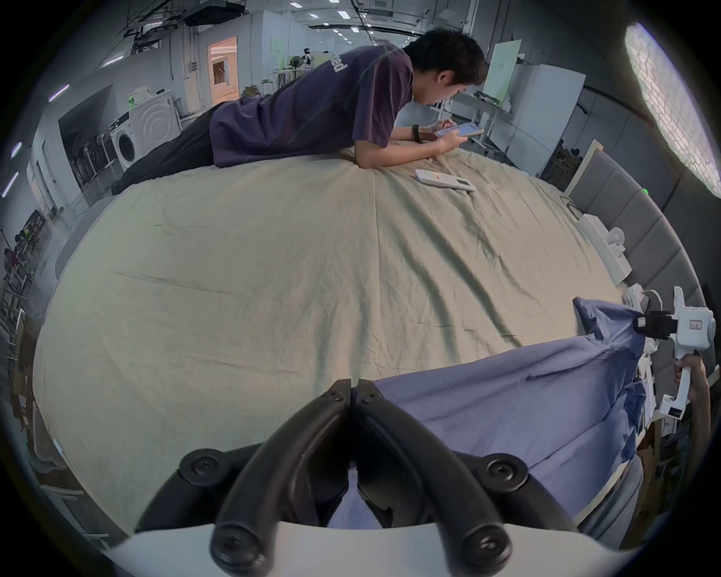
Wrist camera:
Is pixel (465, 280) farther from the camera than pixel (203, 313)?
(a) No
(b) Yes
(b)
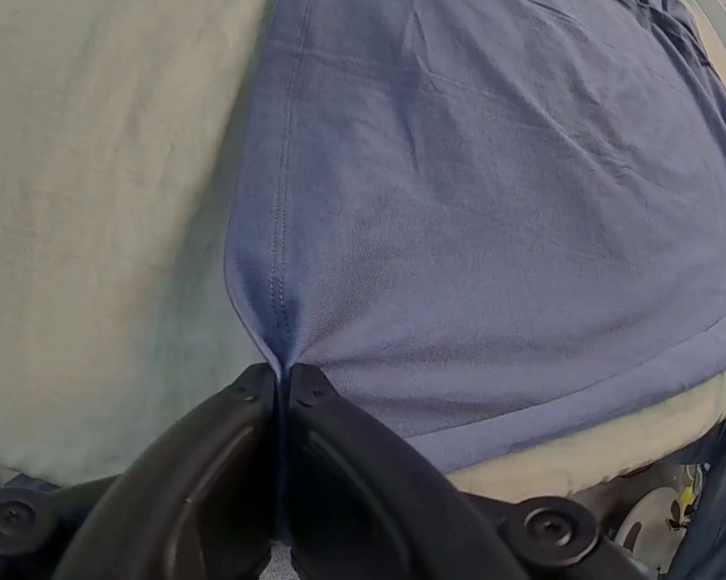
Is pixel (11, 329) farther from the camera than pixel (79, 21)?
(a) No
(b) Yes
(a)
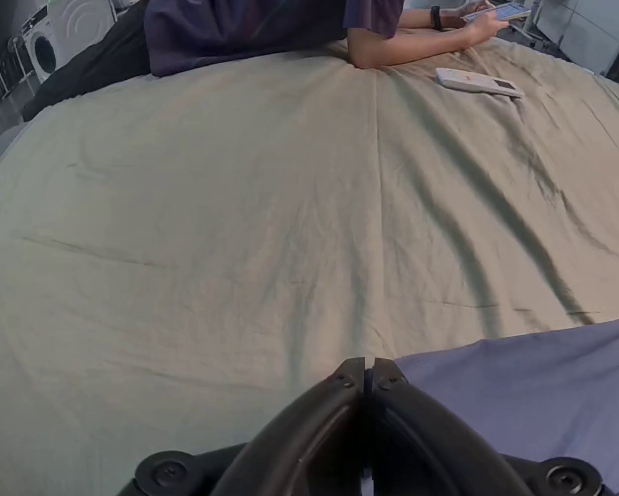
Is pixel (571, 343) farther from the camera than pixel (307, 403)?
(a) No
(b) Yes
(b)
